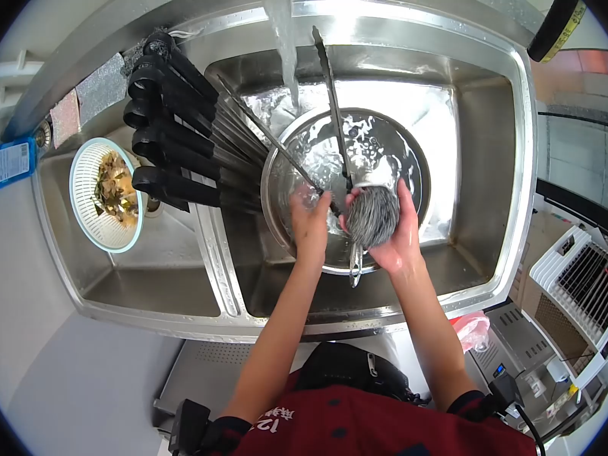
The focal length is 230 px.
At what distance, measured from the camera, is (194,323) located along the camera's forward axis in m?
0.40

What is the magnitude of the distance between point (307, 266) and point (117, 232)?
1.839 feet

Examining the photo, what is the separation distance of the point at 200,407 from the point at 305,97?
20.82 inches

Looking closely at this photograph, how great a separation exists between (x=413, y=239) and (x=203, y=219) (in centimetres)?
29.1

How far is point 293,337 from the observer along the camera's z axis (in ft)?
0.99

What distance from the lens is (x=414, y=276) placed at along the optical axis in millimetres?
285

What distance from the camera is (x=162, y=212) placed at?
52.4cm

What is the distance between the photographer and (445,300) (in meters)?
0.38

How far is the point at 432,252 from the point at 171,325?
0.65m

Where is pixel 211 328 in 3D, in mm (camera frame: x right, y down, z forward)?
(-182, 197, 402)

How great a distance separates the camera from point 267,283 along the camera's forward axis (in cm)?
50.2

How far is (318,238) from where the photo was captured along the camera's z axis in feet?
1.06

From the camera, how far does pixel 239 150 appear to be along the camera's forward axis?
1.043 ft

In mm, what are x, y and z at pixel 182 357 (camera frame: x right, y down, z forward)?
(-585, 626, 886)

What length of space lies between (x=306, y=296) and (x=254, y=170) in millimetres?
213

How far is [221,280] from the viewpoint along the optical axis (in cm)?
35.0

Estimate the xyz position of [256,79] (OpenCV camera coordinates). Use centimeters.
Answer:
(-9.7, -30.1, 39.7)

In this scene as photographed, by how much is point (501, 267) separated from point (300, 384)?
17.85 inches
